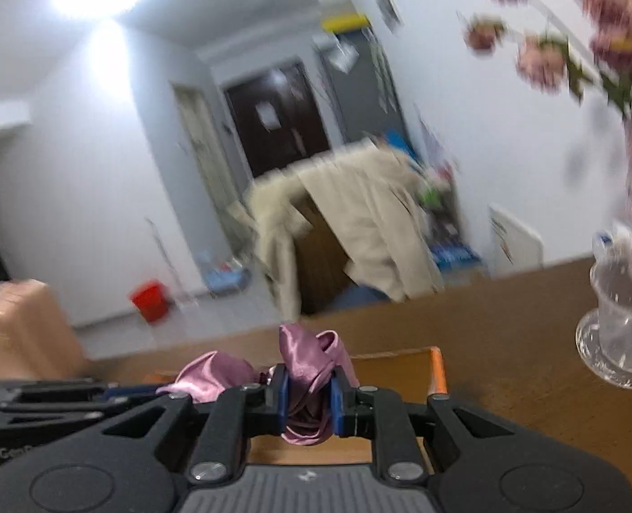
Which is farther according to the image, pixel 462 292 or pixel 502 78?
pixel 502 78

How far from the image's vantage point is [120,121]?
2293mm

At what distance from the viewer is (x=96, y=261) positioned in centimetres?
277.0

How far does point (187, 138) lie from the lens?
3.128 meters

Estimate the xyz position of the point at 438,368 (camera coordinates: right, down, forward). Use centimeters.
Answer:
(10.2, 9.0, 25.2)

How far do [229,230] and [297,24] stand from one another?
289.2cm

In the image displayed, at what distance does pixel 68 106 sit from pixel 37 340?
2943 millimetres

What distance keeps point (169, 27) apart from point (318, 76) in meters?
2.055

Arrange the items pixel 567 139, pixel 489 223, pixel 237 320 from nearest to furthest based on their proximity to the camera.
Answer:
pixel 567 139
pixel 489 223
pixel 237 320

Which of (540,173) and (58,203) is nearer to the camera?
(540,173)

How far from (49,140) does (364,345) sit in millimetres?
3482

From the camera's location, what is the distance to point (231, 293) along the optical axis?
2.798 metres

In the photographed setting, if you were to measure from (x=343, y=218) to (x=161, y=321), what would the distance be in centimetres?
233.2

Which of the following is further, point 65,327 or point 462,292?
point 65,327

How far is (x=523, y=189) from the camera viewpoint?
0.912 meters

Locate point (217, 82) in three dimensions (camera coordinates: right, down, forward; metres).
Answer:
(-1.359, -2.491, 4.120)

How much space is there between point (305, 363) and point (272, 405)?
35 millimetres

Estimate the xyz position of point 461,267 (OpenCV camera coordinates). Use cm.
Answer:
(71.9, 4.1, 154.6)

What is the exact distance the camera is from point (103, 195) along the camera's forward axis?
252.8cm

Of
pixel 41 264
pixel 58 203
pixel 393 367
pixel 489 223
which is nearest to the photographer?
pixel 393 367

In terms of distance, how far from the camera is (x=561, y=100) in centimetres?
54.5

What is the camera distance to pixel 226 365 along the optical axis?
0.149 meters

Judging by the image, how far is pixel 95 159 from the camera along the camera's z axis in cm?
240.7
